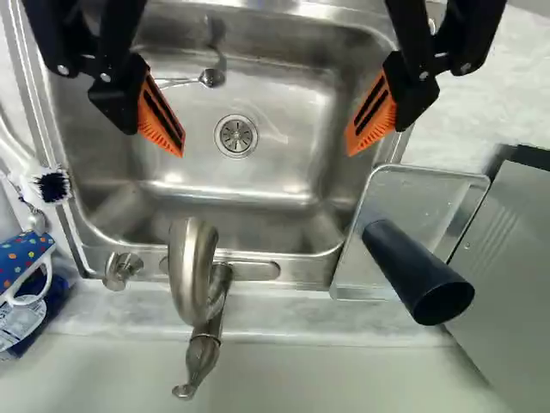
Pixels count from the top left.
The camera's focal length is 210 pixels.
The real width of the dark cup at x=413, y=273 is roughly 3.2 inches.
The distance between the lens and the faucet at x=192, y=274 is 8.0 inches.
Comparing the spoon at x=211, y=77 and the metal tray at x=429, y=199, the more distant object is the spoon.
